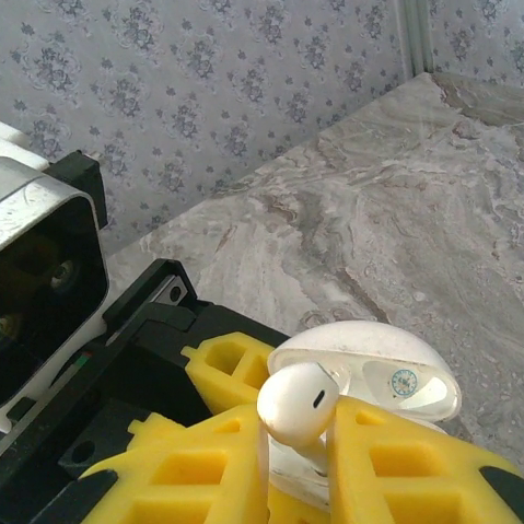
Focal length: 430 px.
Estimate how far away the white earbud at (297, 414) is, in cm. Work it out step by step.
True size ≈ 1.4 cm
Opposite edges: (257, 408), (329, 420)
Size in the image = √((329 - 257)² + (420 - 408)²) = 73 px
Depth = focal length · true size / size in the image = 430 · 1.4 / 73 = 8.2 cm
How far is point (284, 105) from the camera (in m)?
0.685
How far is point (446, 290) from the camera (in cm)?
38.4
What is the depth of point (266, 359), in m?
0.130
